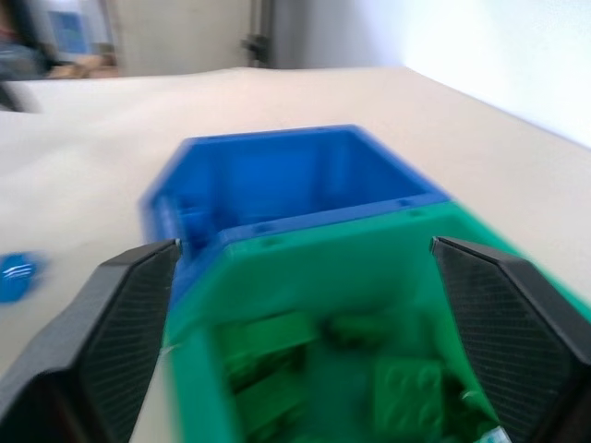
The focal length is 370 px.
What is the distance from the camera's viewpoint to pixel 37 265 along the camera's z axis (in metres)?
0.263

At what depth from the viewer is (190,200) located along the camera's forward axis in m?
0.270

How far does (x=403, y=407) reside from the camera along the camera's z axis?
177 millimetres

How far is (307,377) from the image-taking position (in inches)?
7.83

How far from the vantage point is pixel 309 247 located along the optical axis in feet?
0.600

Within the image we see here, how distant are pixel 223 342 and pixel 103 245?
0.162 meters

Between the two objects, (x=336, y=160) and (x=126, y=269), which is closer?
(x=126, y=269)

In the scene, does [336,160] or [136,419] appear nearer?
[136,419]

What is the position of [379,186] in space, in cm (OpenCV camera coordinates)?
(6.7, -2.5, 27.2)

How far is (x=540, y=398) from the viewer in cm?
6.1

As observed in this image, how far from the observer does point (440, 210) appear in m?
0.212

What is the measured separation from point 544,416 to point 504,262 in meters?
0.028

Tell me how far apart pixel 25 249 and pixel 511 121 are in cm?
65.1

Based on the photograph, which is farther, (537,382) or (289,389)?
(289,389)

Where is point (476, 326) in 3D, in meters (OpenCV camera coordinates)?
(0.041, 0.023, 0.080)

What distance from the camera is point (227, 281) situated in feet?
0.567

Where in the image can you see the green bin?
(323,269)

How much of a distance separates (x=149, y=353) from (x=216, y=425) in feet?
0.264
